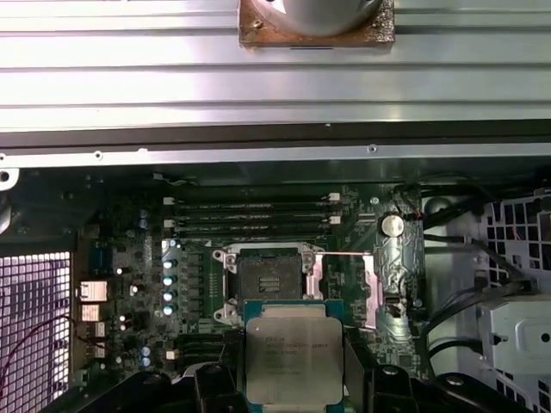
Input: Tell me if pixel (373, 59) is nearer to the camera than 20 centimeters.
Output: no
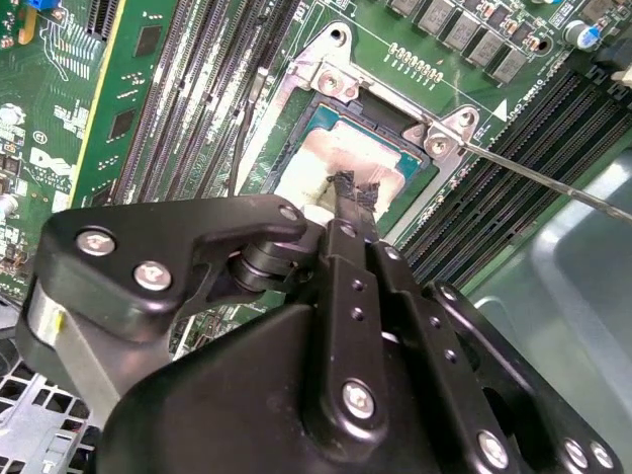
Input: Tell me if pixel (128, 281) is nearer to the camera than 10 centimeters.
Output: yes
